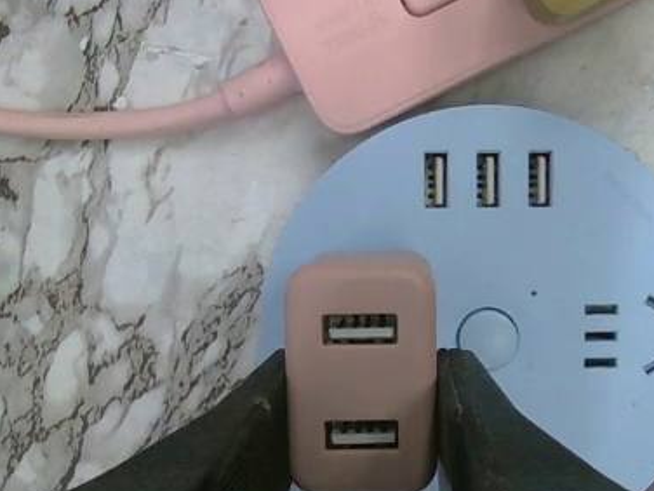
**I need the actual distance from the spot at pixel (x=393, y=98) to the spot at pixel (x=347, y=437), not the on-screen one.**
3 in

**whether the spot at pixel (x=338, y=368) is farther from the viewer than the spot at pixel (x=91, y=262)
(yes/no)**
no

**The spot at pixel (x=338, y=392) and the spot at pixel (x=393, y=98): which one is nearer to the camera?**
the spot at pixel (x=338, y=392)

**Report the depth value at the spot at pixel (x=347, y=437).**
5 in

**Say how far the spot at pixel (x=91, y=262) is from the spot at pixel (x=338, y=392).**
4 in

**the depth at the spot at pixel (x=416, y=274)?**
5 in

